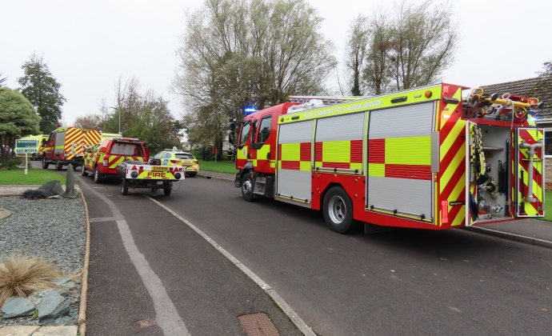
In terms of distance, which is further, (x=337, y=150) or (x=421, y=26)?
(x=421, y=26)

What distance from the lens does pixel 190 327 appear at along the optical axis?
327 centimetres

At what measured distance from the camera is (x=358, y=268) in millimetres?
5004

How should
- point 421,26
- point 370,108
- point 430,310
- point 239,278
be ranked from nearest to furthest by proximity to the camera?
point 430,310 → point 239,278 → point 370,108 → point 421,26

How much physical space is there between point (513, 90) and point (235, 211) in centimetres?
1378

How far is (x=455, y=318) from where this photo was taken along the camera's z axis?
3.54 m

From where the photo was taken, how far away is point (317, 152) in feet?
25.4

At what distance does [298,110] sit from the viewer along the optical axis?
28.4 feet

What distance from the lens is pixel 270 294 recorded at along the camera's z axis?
13.1 feet

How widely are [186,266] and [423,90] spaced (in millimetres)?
4327

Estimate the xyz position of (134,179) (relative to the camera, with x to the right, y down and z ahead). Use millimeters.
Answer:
(-4493, 369, 11305)

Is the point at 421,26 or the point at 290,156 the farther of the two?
the point at 421,26

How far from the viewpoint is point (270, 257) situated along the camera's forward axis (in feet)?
17.9

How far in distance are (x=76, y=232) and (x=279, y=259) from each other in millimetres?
3827

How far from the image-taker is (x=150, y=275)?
4574mm

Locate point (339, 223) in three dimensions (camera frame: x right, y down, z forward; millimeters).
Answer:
(1278, 1118, 7141)

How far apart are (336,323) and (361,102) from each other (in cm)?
428

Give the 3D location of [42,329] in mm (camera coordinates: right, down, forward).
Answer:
(-1984, 1367, 3012)

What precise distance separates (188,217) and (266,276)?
4.37m

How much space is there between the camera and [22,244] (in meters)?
5.42

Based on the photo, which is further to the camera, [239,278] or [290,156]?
[290,156]

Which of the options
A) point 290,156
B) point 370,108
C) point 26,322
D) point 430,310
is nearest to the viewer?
point 26,322

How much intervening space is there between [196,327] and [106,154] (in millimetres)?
12564
